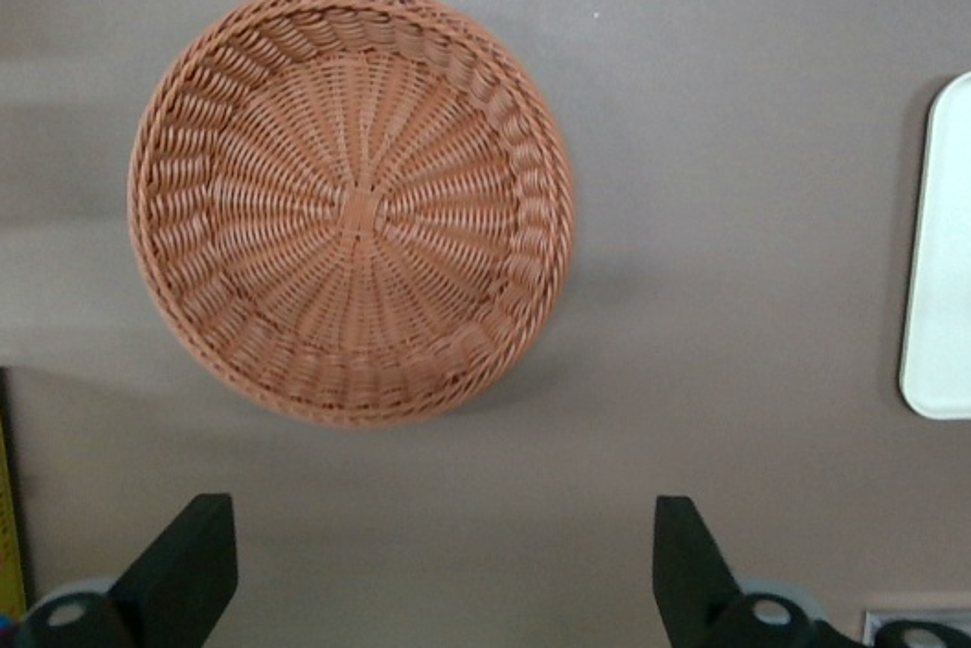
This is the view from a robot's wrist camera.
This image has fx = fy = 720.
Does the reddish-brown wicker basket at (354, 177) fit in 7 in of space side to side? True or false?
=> false
